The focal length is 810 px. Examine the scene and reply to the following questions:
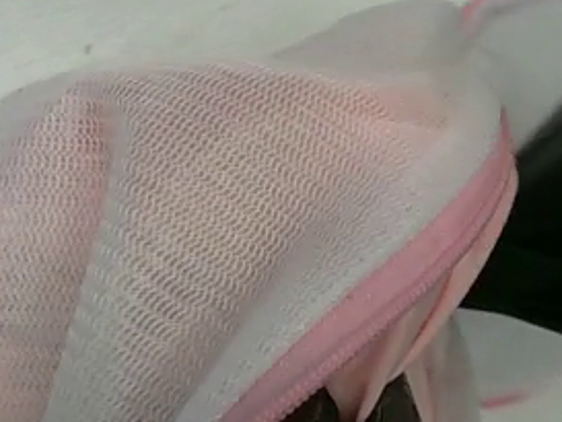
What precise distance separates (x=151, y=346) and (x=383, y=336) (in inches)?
1.42

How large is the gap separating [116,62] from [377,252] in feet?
0.63

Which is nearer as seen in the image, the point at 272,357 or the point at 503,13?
the point at 272,357

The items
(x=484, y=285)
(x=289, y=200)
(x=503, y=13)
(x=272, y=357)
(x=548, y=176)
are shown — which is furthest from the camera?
(x=503, y=13)

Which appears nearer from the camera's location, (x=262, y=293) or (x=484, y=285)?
(x=262, y=293)

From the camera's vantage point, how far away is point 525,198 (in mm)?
183

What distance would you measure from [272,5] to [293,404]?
22.8 centimetres

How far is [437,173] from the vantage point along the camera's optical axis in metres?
0.14

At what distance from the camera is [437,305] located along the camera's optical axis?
0.449 feet

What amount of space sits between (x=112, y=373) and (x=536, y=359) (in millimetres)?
232

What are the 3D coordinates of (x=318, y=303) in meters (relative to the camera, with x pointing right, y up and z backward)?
(0.006, -0.014, -0.120)

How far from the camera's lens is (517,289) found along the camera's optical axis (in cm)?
20.2

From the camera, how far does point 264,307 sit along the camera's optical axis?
0.12 metres

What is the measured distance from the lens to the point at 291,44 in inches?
12.40

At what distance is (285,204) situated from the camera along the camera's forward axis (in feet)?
0.44

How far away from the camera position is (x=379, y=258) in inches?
5.00

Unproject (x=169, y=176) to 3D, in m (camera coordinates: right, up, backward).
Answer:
(-0.018, 0.006, -0.140)

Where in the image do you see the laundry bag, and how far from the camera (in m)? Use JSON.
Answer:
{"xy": [159, 239], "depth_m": 0.134}
